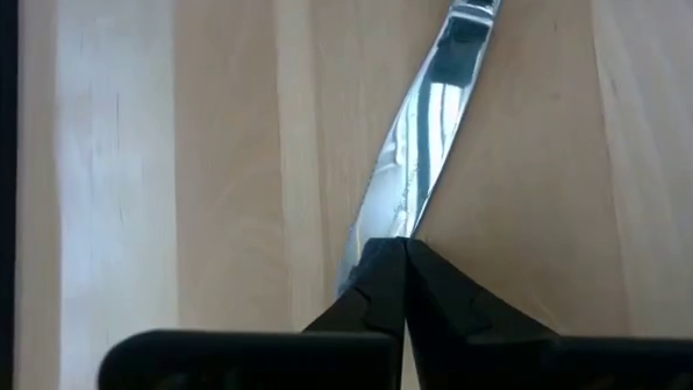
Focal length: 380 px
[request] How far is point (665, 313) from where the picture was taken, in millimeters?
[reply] Roughly 67 millimeters from the viewpoint.
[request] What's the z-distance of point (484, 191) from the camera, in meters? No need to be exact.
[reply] About 0.08 meters.
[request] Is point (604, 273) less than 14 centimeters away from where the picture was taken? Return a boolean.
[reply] True
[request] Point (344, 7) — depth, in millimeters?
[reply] About 91 millimeters.
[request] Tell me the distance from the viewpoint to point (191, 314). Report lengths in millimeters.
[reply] 109 millimeters from the camera.
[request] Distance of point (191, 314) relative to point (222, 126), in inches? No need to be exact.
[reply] About 2 inches apart.
